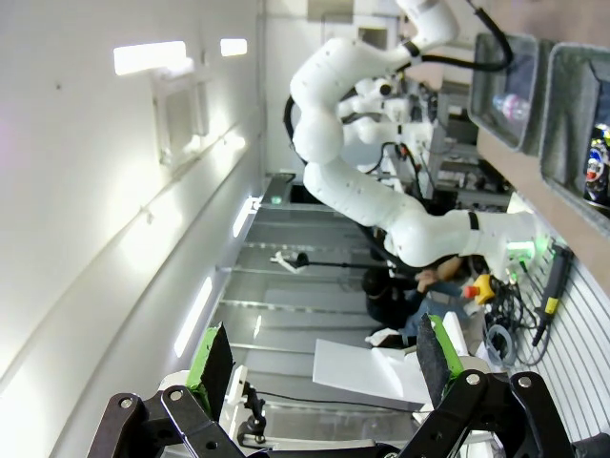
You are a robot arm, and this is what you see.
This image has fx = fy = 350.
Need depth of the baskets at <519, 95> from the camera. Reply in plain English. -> The estimated depth of the baskets at <519, 95> from the camera is 0.61 metres.
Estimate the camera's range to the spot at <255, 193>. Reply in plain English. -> Along the camera's viewing axis, the spot at <255, 193> is 5.40 metres out.
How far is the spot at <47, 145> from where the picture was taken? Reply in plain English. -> Looking through the camera, the spot at <47, 145> is about 1.38 metres away.
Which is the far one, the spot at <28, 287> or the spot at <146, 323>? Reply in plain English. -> In this photo, of the spot at <28, 287> and the spot at <146, 323>, the more distant one is the spot at <146, 323>.
